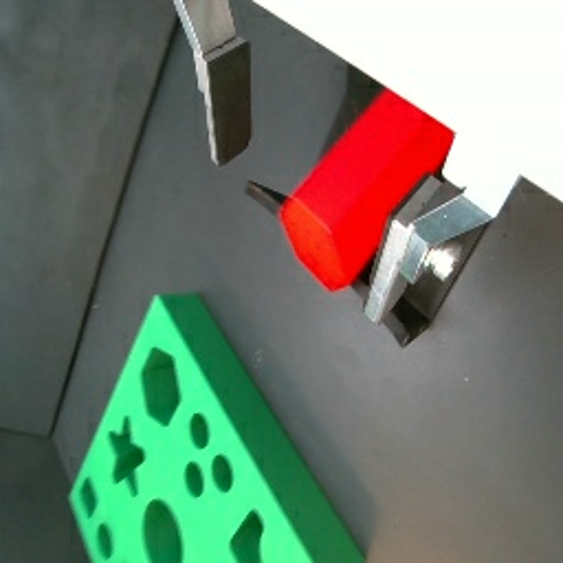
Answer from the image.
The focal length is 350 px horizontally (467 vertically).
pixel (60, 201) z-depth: 39 cm
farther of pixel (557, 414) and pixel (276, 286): Pixel (276, 286)
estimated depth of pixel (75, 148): 38 cm
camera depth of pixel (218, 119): 15 cm
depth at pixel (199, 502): 28 cm
